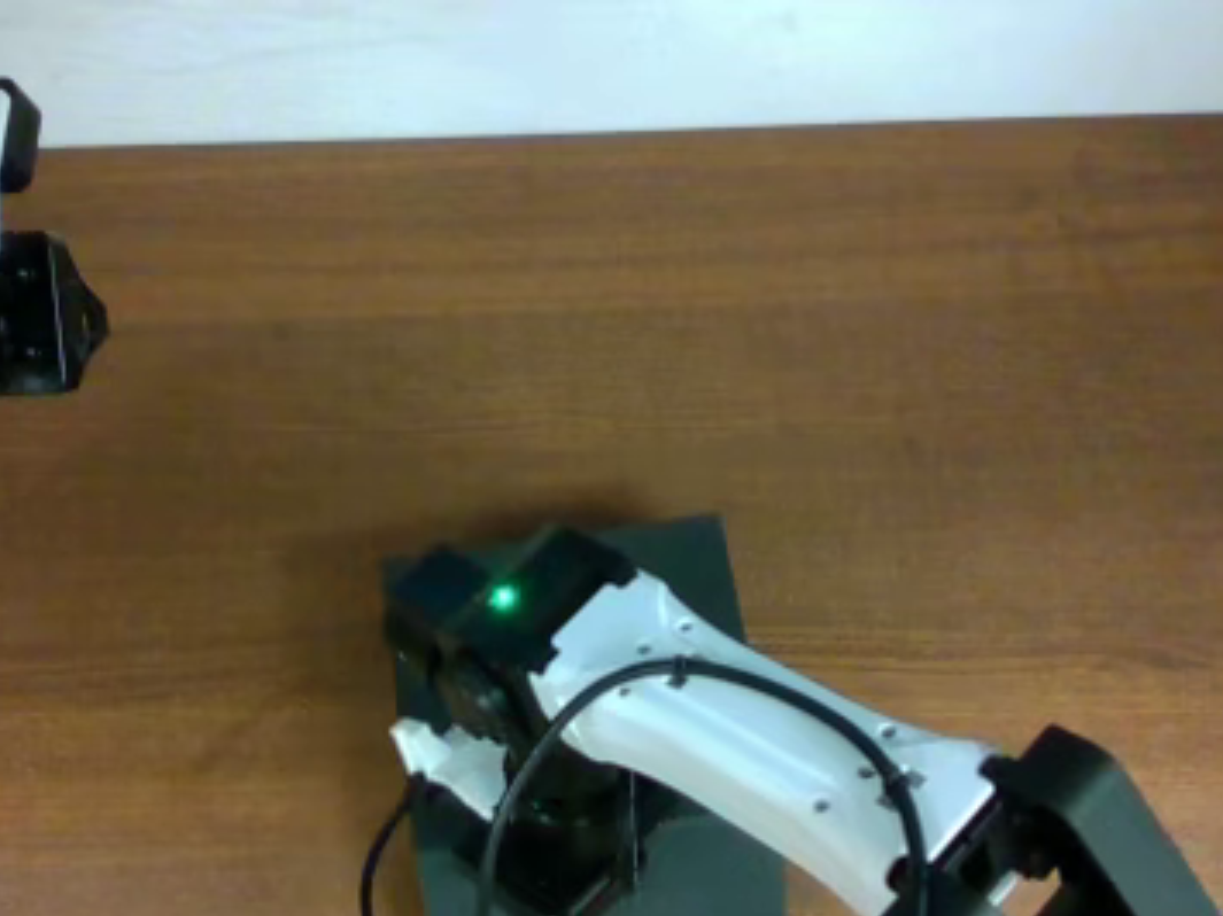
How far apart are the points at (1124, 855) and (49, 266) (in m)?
0.467
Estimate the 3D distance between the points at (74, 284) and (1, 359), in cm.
6.5
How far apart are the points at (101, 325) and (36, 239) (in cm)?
10.1
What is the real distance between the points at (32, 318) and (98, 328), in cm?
9.0
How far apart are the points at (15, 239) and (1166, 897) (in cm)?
50.3
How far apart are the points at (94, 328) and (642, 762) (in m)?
0.342
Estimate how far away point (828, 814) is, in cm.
50.4
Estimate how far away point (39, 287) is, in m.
0.652
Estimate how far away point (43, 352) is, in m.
0.656
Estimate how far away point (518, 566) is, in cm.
63.2
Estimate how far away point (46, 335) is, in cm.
65.4
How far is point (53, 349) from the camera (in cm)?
65.5
